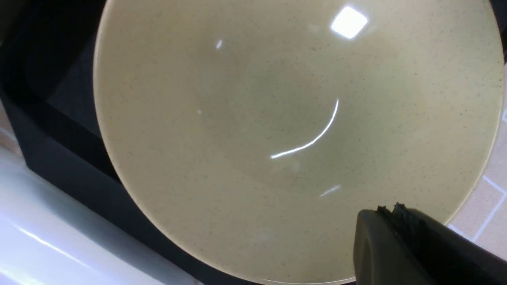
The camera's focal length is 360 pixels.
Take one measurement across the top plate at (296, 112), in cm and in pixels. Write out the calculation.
True size ≈ 21.4 cm
Edges: (105, 141), (492, 141)
Apparent size = 492 − 105 = 387 px
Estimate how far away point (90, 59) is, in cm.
24.9
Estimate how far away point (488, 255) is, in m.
0.086
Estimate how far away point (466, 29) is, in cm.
21.2
